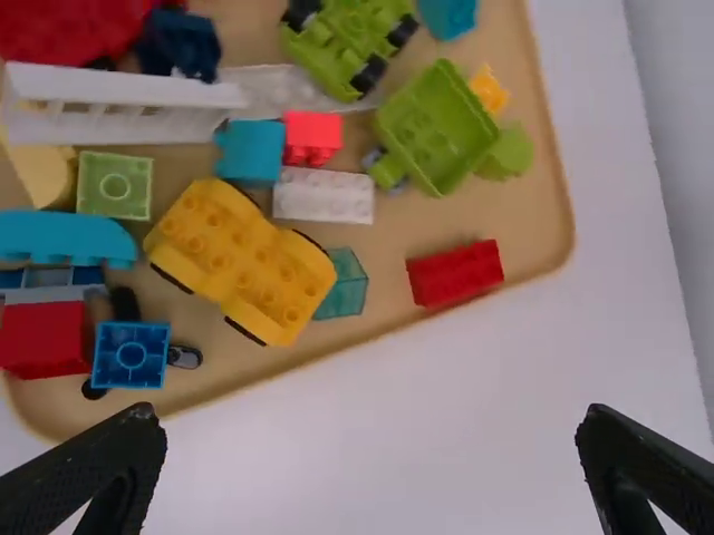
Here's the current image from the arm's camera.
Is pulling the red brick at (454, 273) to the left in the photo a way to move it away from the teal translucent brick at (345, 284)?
No
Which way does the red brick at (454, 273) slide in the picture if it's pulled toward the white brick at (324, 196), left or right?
Left
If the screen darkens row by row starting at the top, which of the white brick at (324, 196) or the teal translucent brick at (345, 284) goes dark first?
The white brick
